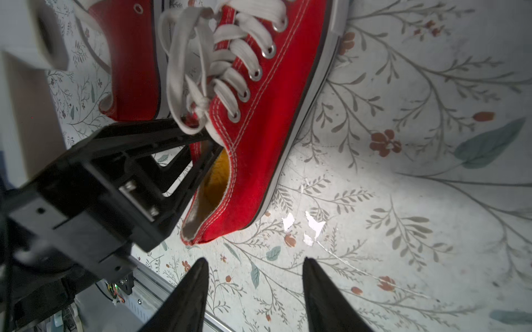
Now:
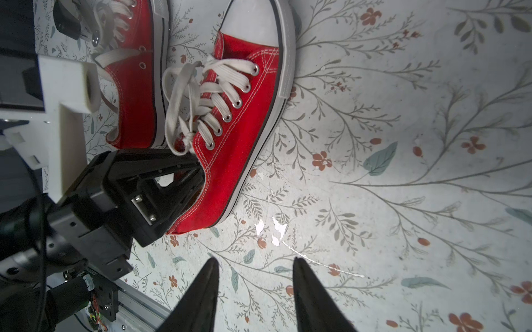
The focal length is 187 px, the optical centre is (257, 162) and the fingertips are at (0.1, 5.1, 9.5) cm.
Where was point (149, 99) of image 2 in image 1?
[149, 55]
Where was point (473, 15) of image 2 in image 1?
out of view
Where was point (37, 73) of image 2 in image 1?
out of view
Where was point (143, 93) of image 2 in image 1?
[141, 46]
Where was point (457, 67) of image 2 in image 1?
out of view
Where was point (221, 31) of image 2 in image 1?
out of view
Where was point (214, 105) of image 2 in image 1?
[236, 55]
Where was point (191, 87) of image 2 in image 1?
[200, 31]
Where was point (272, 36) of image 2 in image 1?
out of view
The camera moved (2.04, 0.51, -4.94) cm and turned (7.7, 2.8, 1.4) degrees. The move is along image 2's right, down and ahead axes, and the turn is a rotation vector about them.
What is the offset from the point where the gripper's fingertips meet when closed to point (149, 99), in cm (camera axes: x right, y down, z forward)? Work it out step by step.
Match in image 1: (149, 55)
Lens distortion: small, but non-square pixels can throw off triangulation
Estimated depth: about 25.2 cm
Right of the camera: about -14.6 cm
Down from the camera: about -8.0 cm
From the fingertips = (right, down, depth) - fingertips = (-14.6, -8.0, 25.2) - (0.1, 5.1, 9.5) = (-14.7, -13.1, 15.7) cm
Is that point where the fingertips would close? no
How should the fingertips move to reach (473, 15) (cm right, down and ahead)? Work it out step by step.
Match in image 1: out of view, so can't triangulate
Estimated depth: about 13.7 cm
Right of the camera: about 15.9 cm
Down from the camera: about -10.1 cm
From the fingertips = (right, down, depth) - fingertips = (15.9, -10.1, 13.7) - (0.1, 5.1, 9.5) = (15.8, -15.2, 4.2) cm
Is that point where the fingertips would close? no
